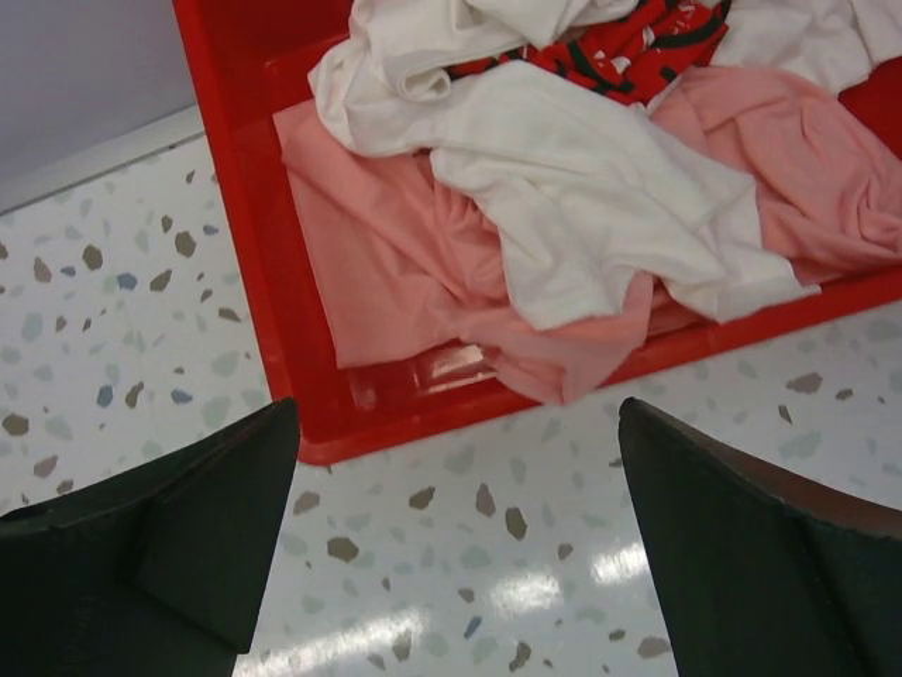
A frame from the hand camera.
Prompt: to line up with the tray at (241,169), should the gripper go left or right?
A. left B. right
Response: A

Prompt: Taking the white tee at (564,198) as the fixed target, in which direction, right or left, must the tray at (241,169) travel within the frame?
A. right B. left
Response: A

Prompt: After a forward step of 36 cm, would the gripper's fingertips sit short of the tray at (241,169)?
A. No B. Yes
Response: A

